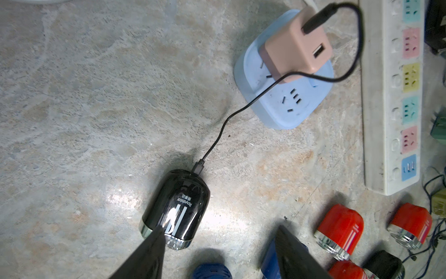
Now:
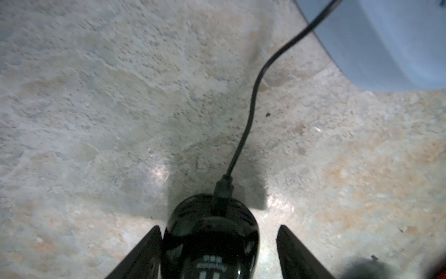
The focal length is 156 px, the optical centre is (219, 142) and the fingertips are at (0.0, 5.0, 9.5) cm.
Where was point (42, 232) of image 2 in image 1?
[82, 206]
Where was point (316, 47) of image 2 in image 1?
[249, 108]
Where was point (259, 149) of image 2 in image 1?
[225, 153]
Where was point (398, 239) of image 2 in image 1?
[295, 205]
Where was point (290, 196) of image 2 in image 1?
[241, 180]
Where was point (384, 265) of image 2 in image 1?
[291, 222]
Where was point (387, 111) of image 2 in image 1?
[280, 138]
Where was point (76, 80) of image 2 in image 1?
[133, 112]
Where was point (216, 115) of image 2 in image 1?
[204, 134]
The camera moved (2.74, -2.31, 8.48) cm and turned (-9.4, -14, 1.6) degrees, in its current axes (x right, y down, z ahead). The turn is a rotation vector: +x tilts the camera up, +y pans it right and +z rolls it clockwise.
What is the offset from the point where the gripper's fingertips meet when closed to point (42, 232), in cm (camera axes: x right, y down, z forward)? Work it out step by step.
Same point in image 1: (82, 206)
Lens distortion: small
With the camera's turn undone = (82, 206) rotated by (9.4, 14, -1.6) degrees = (144, 173)
Disparity in x = 144 - 42 = 102 px
Pixels from centre = 144 - 219 = -75 px
Depth = (focal length * move right - pixels from centre * move ahead) / disparity = (156 * 2.74 - (-75) * 8.48) / 102 = (427.44 - (-636)) / 102 = 1063.44 / 102 = 10.4 cm
Right of the camera ~ -11.9 cm
Down from the camera ~ 5.6 cm
Offset = (right, down, depth) - fingertips = (-11.9, 5.6, 10.4) - (0.0, 5.0, 9.5) = (-11.9, 0.6, 0.9) cm
Between the fingers? no
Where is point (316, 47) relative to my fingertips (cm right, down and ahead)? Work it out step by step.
Same point in image 1: (249, 108)
Lens distortion: small
With the camera's turn undone = (249, 108) rotated by (9.4, 14, -1.6) degrees = (293, 74)
Disparity in y = 74 - 47 = 27 px
Pixels from centre = 74 - 142 = -68 px
Depth = (focal length * move down - pixels from centre * move ahead) / disparity = (156 * (-2.31) - (-68) * 8.48) / 27 = (-360.36 - (-576.64)) / 27 = 216.28 / 27 = 8.0 cm
Right of the camera ~ 5.0 cm
Down from the camera ~ -4.6 cm
Offset = (right, down, depth) - fingertips = (5.0, -4.6, 8.0) - (0.0, 5.0, 9.5) = (5.0, -9.6, -1.5) cm
Between the fingers? no
